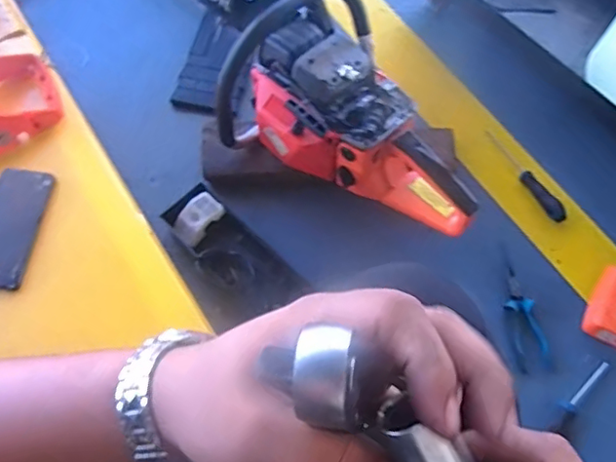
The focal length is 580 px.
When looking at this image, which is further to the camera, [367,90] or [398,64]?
[398,64]

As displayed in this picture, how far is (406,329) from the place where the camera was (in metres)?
0.200

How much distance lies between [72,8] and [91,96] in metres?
0.204

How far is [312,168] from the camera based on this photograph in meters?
0.880

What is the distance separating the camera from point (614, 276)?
0.892 metres

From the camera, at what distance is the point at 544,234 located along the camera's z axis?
0.951 metres

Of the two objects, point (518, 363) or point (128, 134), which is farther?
point (128, 134)

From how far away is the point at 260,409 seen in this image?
207mm

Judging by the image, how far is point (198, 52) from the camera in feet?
3.539

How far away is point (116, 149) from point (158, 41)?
238 mm

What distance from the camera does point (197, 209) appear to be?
3.044ft

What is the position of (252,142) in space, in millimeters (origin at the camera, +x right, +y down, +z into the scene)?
(-91, -144, 944)

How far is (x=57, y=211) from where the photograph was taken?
2.465 ft

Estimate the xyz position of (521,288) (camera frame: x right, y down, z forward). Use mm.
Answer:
(325, 87, 902)

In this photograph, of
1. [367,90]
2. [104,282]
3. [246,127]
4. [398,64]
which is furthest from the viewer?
[398,64]

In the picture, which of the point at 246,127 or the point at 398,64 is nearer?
the point at 246,127

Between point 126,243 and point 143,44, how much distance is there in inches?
21.65

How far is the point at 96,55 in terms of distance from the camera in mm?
1109

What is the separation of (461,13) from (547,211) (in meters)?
0.413

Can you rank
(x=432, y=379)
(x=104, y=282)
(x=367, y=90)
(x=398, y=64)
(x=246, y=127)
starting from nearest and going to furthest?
(x=432, y=379), (x=104, y=282), (x=367, y=90), (x=246, y=127), (x=398, y=64)

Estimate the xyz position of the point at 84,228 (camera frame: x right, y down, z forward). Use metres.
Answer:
(-0.289, -0.003, 0.733)

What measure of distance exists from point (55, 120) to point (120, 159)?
0.728 ft

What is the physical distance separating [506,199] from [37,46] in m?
0.795
